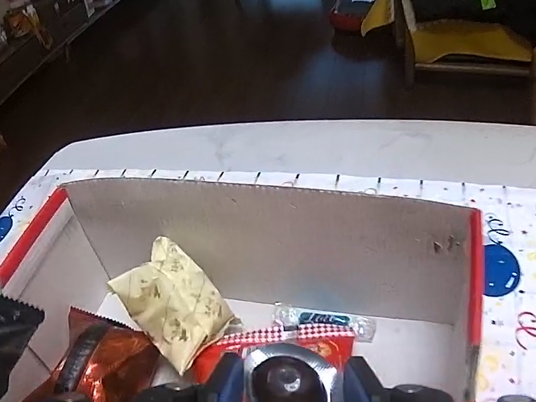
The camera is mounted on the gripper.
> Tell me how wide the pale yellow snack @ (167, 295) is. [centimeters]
approx. 6 centimeters
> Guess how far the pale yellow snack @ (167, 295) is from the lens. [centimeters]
approx. 30 centimeters
